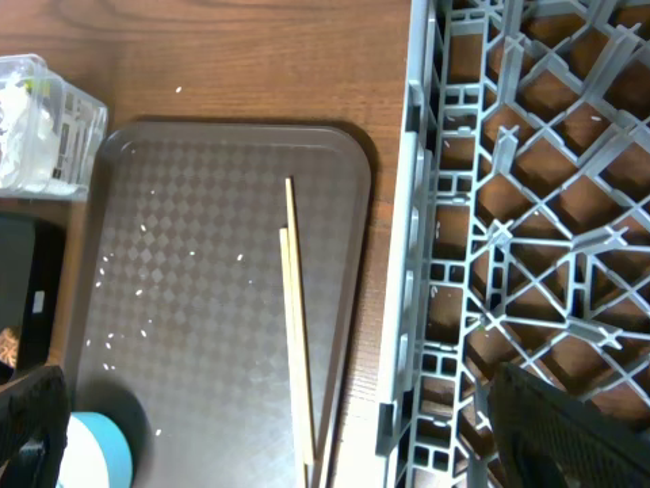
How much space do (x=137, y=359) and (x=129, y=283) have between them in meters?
0.08

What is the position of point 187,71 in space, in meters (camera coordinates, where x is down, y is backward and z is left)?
(-0.180, -0.444, 0.143)

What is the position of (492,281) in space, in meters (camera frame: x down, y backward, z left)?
(0.026, -0.321, -0.117)

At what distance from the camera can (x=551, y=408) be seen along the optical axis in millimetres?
76

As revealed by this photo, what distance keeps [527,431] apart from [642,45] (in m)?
0.32

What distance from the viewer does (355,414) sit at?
0.36m

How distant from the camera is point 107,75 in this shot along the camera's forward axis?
1.569 feet

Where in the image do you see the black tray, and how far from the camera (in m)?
(4, 244), 0.502 m

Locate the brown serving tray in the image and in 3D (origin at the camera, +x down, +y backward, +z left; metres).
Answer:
(221, 271), at (0.026, -0.405, 0.098)

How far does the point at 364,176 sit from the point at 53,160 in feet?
0.98

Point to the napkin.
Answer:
(22, 122)

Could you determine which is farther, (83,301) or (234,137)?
(83,301)

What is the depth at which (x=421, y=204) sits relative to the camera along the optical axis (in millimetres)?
298

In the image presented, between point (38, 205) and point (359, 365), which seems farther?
point (38, 205)

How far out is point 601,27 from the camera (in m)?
0.32

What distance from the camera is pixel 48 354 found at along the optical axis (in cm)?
46.6

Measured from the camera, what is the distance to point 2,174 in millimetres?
422

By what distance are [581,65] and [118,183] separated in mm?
427

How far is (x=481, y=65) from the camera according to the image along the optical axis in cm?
33.8

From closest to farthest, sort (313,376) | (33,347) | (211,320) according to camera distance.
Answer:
(313,376) → (211,320) → (33,347)
